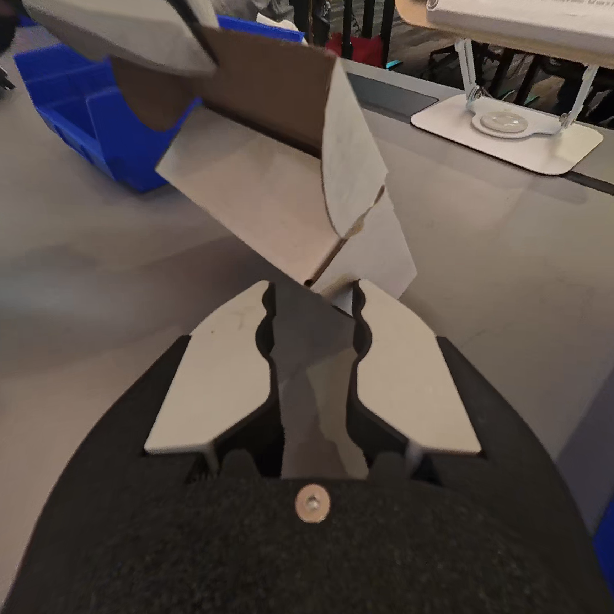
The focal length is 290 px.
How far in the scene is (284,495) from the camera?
0.051 meters

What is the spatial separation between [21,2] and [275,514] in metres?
0.147

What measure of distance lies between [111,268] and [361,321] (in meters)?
0.274

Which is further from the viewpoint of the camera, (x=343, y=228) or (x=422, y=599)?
(x=343, y=228)

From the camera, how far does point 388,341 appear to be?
3.52 inches

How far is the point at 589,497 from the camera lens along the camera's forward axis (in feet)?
0.505

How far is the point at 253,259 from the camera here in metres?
0.277

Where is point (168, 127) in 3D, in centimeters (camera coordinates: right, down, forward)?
(-7.6, -9.9, 16.0)

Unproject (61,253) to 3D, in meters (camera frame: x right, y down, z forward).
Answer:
(-0.243, -0.053, 0.293)

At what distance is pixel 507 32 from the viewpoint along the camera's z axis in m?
0.278

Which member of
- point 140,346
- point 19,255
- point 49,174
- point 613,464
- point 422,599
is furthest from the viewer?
point 49,174

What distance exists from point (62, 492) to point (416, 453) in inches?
2.75

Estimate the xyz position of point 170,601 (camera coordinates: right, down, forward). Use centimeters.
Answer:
(-1.9, 4.0, 4.0)

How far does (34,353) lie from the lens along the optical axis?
0.227 metres

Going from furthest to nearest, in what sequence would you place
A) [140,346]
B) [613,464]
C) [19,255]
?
1. [19,255]
2. [140,346]
3. [613,464]

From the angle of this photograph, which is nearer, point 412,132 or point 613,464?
point 613,464

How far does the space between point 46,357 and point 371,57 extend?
2.767 meters

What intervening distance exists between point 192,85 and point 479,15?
12.77 inches

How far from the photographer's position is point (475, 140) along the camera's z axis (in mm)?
386

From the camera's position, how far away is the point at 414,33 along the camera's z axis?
3208 millimetres

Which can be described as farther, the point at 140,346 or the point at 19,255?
the point at 19,255

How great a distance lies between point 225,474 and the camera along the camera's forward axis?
0.057 m

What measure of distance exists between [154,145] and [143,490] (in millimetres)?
364
